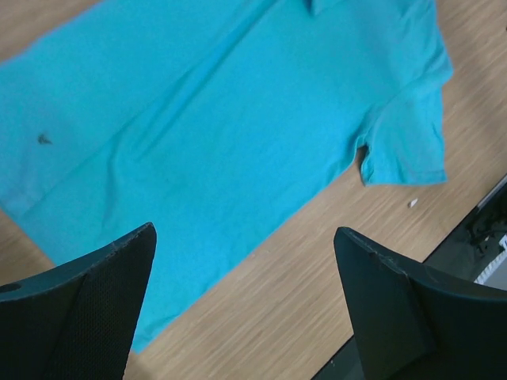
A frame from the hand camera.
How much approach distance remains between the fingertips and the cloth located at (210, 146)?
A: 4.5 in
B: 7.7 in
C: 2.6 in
B
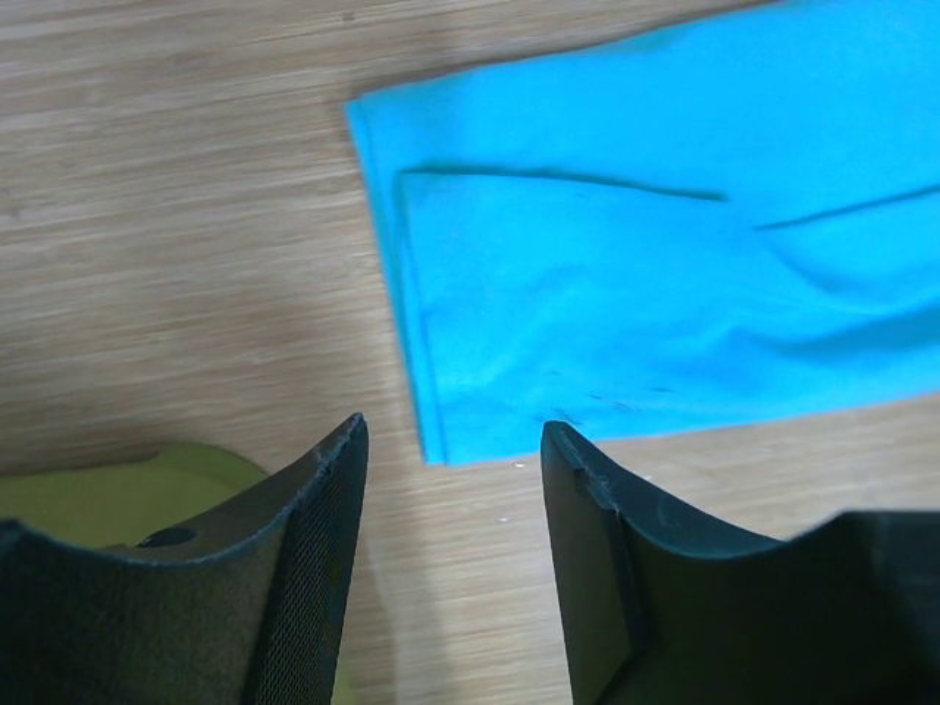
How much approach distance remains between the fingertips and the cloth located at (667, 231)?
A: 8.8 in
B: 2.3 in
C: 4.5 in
C
